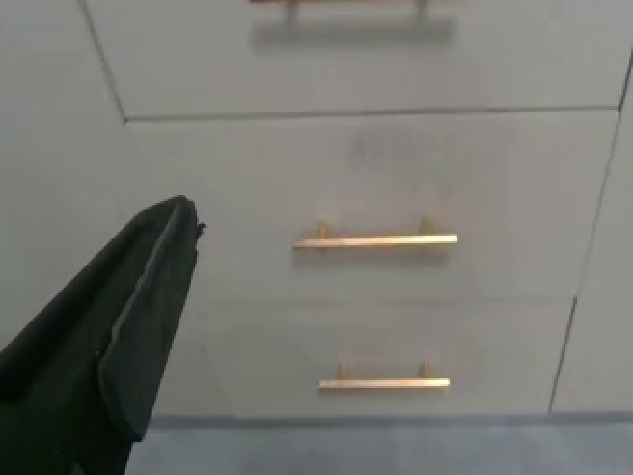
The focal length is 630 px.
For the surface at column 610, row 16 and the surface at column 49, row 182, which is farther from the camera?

The surface at column 49, row 182.

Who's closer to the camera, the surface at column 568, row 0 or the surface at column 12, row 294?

The surface at column 568, row 0.

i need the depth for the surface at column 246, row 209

About 57.5 centimeters.

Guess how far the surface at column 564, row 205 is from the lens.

About 53.4 centimeters.

